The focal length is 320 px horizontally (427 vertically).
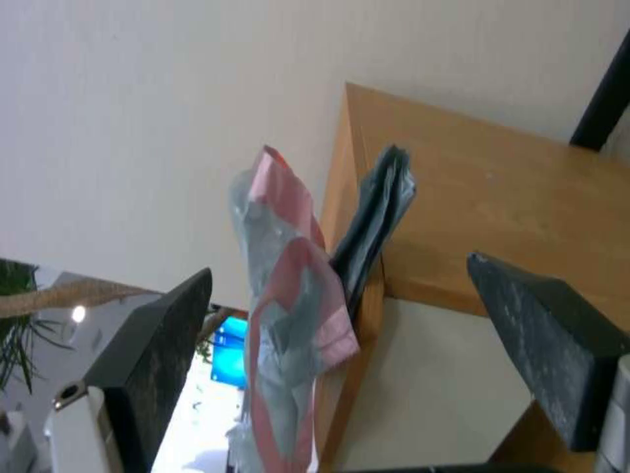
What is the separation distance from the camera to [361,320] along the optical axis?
211 mm

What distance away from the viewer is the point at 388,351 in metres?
0.24

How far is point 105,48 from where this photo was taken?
488 millimetres

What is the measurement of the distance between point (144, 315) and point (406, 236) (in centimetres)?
19.8

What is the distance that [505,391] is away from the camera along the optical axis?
0.27 metres

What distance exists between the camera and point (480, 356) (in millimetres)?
246

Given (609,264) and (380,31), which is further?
(380,31)

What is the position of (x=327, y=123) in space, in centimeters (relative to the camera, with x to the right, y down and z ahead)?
(1.9, -14.1, 52.5)

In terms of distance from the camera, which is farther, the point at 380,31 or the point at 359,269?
the point at 380,31

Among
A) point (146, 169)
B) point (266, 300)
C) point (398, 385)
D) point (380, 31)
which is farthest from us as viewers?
point (146, 169)

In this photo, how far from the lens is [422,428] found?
291mm

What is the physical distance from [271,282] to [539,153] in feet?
1.47

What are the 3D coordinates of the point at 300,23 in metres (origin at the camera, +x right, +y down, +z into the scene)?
(-0.021, -0.233, 0.464)

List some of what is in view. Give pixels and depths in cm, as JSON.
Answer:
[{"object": "bag", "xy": [289, 309], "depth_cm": 20.8}]

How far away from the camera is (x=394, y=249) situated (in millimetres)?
234

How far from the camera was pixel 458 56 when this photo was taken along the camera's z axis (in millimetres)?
476

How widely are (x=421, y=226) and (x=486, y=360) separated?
0.09 meters

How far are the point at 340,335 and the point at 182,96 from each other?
0.45 metres
